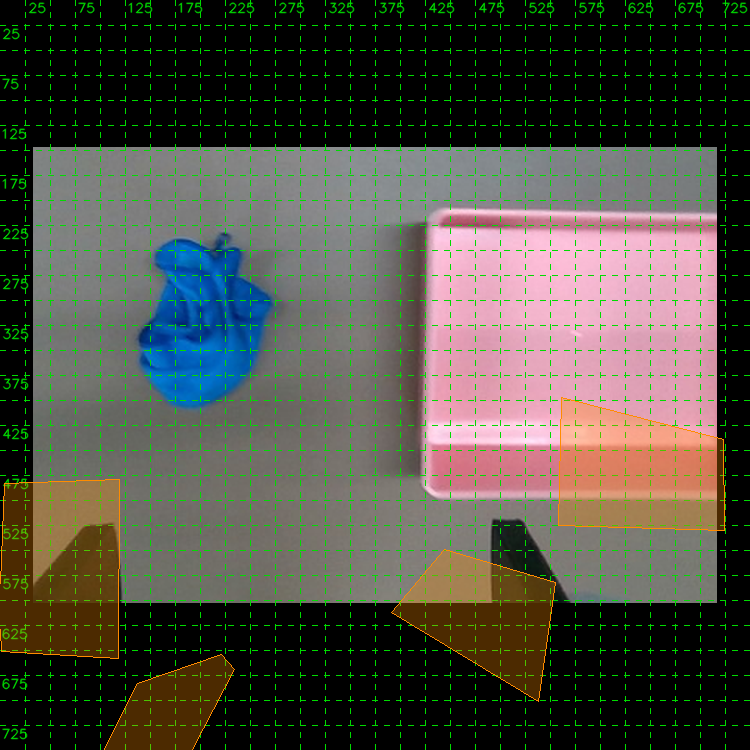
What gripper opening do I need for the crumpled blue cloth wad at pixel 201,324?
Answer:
Roughly 104 millimeters
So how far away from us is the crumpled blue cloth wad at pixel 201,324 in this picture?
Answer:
Roughly 583 millimeters
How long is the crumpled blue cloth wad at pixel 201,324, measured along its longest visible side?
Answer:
Roughly 167 millimeters
